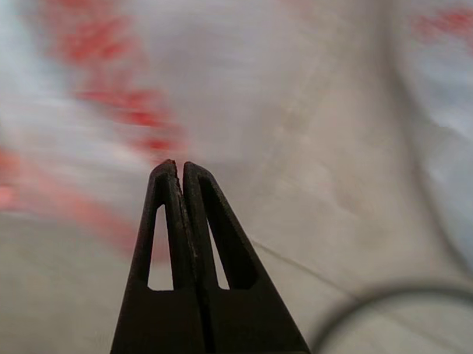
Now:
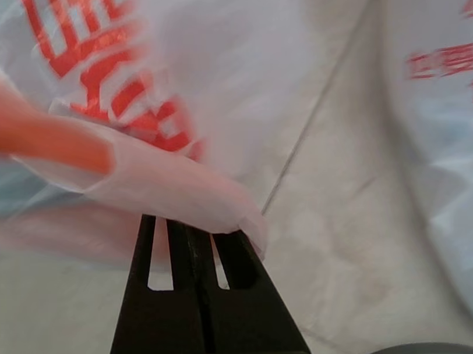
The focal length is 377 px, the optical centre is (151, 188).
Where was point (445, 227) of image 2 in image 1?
[442, 180]
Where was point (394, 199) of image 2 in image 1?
[396, 152]
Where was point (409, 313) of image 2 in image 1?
[402, 255]
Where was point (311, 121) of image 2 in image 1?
[322, 79]
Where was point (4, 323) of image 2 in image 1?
[42, 264]
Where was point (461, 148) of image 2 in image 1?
[459, 105]
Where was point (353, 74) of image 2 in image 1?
[365, 31]
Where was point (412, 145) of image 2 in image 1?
[415, 102]
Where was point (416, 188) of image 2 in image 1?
[417, 141]
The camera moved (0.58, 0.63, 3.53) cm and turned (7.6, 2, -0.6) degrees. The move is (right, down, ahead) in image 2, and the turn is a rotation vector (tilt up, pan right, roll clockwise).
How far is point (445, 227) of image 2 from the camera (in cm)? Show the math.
Same point in image 1: (442, 180)
Lens distortion: too large to triangulate
Estimated depth: about 30.1 cm
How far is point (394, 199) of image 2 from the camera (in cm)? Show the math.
Same point in image 1: (396, 152)
Lens distortion: small
Corrected for the turn = (396, 152) rotated by (-7.6, -2, 0.6) degrees = (377, 205)
Parallax in x = 377 - 394 = -17 px
Pixels from centre = 377 - 151 = 226 px
Depth = (focal length * move right - pixels from centre * move ahead) / parallax = (377 * 0.58 - 226 * 3.53) / (-17) = (218.66 - 797.78) / (-17) = -579.12 / (-17) = 34.1 cm
